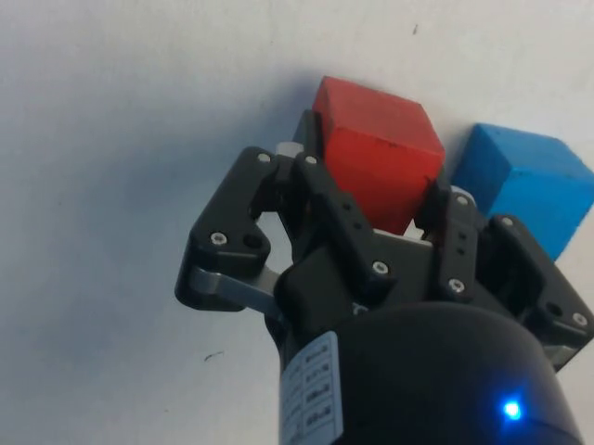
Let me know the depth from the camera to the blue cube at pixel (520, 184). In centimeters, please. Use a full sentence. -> The blue cube at pixel (520, 184) is at a depth of 26.4 cm.
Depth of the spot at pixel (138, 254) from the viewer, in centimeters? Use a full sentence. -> Seen from the camera, the spot at pixel (138, 254) lies at a depth of 33.6 cm.
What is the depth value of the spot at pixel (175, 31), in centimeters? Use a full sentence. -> Along the camera's viewing axis, the spot at pixel (175, 31) is 26.1 cm out.
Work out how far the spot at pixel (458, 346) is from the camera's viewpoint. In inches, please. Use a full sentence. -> The spot at pixel (458, 346) sits 4.4 in from the camera.
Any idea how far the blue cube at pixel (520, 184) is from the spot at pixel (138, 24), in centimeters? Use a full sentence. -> From the blue cube at pixel (520, 184) to the spot at pixel (138, 24) it is 19.0 cm.
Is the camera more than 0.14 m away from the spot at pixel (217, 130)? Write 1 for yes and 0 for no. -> 1
